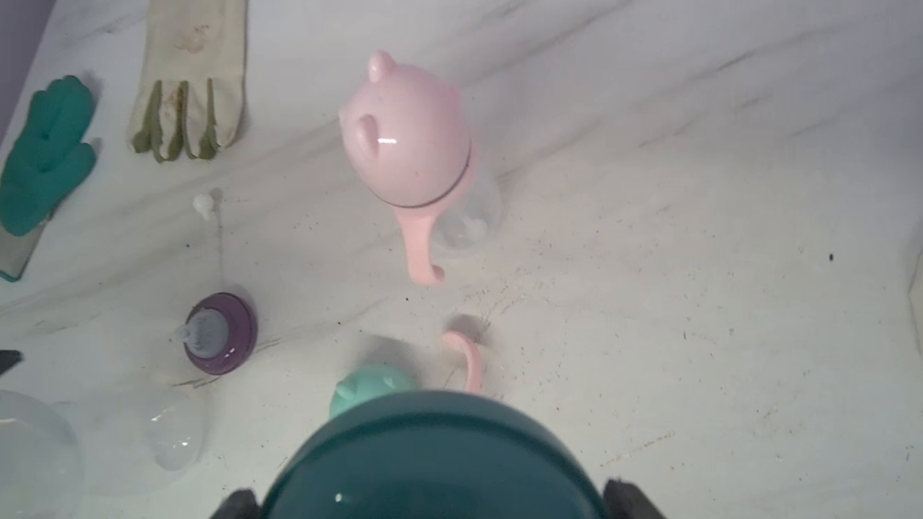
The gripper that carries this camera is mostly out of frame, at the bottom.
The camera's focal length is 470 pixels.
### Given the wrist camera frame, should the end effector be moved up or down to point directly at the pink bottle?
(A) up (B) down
A

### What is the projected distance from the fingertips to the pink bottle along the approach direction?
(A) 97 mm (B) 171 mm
B

